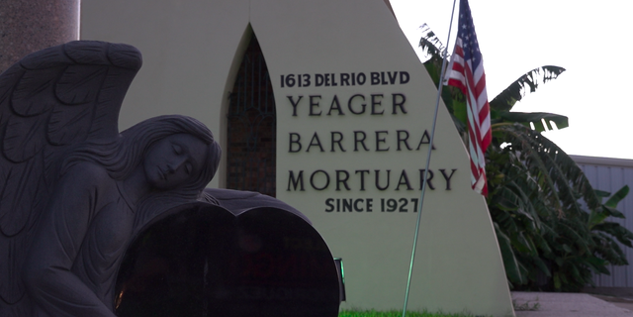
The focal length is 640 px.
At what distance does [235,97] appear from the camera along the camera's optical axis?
31.6 feet

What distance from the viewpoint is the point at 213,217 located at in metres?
2.89

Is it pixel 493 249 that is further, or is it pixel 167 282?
pixel 493 249

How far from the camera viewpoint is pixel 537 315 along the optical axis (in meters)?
9.53

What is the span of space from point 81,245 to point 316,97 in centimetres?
648

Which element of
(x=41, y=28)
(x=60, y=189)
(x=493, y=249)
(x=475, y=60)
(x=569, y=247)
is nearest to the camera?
(x=60, y=189)

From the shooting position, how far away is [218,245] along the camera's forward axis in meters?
2.90

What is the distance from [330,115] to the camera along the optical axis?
8828 mm

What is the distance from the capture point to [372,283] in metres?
8.52

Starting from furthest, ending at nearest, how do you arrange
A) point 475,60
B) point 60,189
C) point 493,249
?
point 493,249, point 475,60, point 60,189

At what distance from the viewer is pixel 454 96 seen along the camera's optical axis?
1155 centimetres

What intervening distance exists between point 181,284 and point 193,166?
20.6 inches

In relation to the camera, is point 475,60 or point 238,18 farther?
point 238,18

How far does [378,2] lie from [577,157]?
516 inches

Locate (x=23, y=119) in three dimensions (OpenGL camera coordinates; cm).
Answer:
(-121, 16, -264)

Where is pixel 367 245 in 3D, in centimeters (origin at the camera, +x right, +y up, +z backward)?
(68, -116, -856)

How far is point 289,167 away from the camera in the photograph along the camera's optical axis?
8844 millimetres

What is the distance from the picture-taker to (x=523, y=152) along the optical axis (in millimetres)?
11812

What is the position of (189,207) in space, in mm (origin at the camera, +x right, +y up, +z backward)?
(-562, -216, -2826)

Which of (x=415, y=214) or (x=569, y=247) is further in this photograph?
(x=569, y=247)

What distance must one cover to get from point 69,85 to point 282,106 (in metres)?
6.27

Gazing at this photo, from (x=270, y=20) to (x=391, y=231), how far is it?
11.3 feet

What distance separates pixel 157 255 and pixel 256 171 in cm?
732
